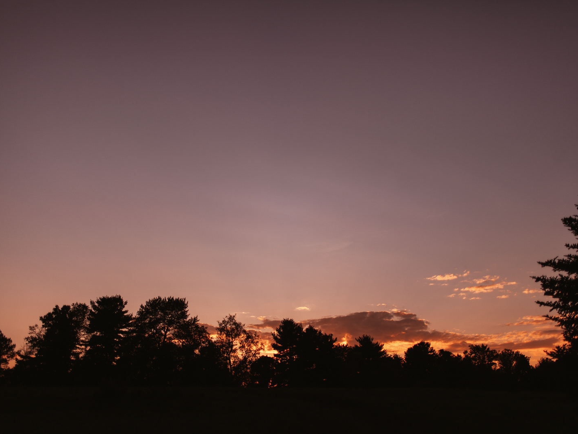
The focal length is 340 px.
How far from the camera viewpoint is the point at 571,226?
2358cm

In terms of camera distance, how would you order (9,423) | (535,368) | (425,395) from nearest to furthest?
(9,423) < (425,395) < (535,368)

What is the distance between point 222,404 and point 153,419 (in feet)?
22.1

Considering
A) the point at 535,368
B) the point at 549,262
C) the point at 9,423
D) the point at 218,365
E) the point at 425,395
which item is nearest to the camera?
the point at 9,423

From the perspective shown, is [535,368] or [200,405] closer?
[200,405]

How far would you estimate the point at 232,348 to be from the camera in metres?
60.6

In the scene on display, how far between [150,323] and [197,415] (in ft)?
125

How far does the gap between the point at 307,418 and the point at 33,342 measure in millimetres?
60157

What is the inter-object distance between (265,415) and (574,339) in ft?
68.8

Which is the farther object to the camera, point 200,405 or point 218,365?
point 218,365

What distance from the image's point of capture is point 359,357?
240 ft

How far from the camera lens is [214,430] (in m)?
20.1

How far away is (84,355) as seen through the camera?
5283 cm

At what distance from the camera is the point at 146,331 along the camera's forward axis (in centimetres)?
5691

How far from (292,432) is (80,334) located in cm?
5088

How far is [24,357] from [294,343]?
48796 mm

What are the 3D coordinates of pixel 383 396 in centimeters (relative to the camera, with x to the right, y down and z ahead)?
(958, 1822, 3403)

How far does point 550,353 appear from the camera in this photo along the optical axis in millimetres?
22005

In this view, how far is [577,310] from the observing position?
21.4 m

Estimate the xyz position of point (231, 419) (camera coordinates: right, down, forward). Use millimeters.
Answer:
(-3932, 13754, 22732)

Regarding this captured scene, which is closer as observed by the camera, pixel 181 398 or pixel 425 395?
pixel 181 398

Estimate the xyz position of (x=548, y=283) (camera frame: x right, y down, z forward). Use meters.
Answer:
(17.57, 4.50, 22.70)

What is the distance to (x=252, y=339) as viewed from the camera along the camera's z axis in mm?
62184
